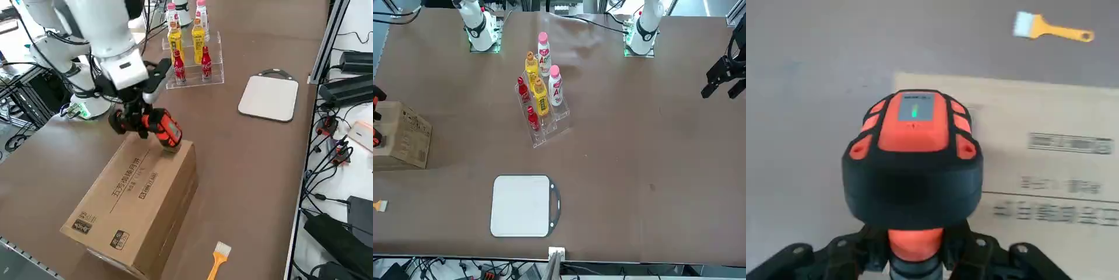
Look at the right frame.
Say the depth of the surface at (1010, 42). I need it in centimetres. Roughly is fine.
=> 42 centimeters.
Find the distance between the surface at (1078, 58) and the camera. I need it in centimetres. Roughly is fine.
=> 42 centimeters from the camera.
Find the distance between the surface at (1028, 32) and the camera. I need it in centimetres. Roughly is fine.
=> It's about 42 centimeters away.
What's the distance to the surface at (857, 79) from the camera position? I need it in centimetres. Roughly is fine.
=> Somewhere near 44 centimeters.
